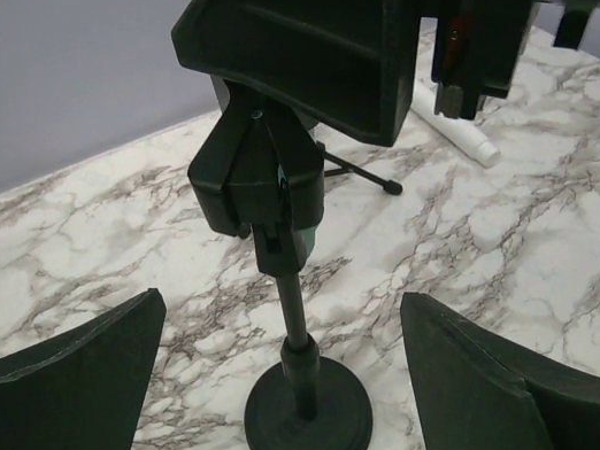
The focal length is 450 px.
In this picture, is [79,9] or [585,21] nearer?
[585,21]

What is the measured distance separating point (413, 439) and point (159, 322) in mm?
299

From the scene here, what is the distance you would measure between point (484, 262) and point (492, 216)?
2.73 inches

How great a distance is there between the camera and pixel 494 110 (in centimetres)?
64.1

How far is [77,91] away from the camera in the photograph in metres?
0.566

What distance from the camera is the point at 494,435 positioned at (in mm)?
80

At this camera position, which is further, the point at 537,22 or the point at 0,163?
the point at 537,22

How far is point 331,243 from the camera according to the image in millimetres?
503

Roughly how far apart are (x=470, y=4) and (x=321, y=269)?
0.393 m

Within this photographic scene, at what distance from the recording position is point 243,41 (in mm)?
131

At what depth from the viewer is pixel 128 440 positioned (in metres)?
0.118

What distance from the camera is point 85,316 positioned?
45.9 centimetres

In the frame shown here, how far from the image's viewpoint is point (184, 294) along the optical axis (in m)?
0.469

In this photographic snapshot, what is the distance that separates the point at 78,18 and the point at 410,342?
544 millimetres

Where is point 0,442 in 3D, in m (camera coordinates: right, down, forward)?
(-0.046, 0.033, 0.067)

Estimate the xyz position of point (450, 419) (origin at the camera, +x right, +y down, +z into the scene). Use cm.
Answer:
(3.5, 4.6, 10.3)
